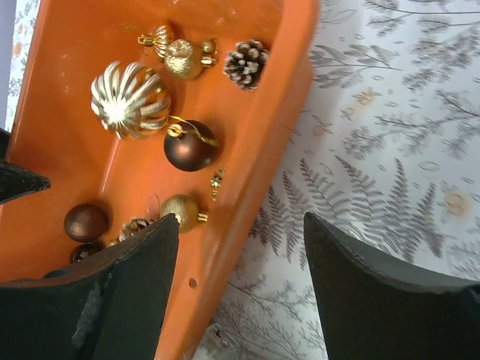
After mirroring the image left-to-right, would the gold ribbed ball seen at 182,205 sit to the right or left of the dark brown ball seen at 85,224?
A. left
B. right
A
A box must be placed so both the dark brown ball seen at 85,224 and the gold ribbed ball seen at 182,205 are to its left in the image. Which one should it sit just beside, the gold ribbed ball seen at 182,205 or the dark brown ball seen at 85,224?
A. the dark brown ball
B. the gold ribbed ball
B
